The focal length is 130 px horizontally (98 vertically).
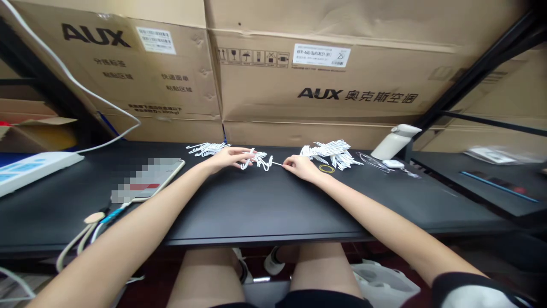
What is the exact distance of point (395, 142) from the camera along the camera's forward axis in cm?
47.7

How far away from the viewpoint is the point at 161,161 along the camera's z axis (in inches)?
14.09

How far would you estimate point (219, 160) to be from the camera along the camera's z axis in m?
0.31

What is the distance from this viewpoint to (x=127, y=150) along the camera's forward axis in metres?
0.45

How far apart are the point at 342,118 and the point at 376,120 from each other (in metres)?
0.13

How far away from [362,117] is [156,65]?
64.1cm

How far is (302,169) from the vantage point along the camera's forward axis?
346 millimetres

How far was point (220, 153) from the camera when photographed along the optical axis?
325mm

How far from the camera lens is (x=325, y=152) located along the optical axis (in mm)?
431

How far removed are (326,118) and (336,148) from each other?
5.74 inches

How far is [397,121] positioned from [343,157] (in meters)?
0.29

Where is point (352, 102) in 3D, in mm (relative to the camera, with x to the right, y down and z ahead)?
(255, -221, 430)

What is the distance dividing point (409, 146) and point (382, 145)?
0.491 feet

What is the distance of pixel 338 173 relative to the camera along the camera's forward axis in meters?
0.46

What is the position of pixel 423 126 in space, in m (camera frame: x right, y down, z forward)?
(0.562, -0.141, 0.499)

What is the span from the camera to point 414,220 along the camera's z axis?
305 millimetres

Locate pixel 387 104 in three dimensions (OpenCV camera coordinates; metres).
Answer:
(0.376, -0.220, 0.442)
